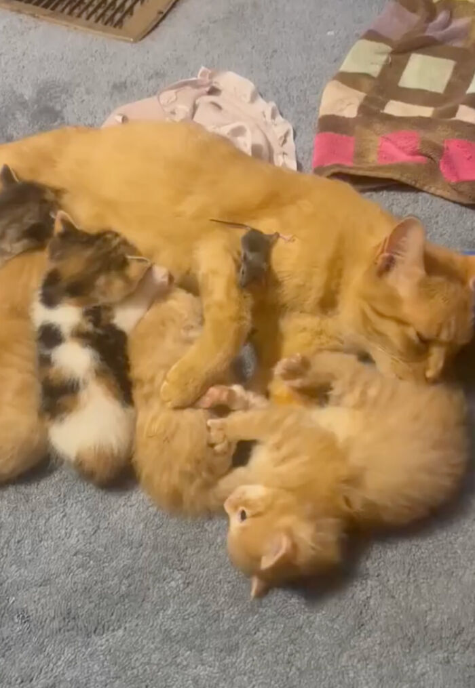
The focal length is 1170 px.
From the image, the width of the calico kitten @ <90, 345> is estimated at 3.1 inches.
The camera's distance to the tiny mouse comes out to 43.2 inches.
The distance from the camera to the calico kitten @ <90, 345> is 42.2 inches.
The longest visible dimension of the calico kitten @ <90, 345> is 8.7 inches.
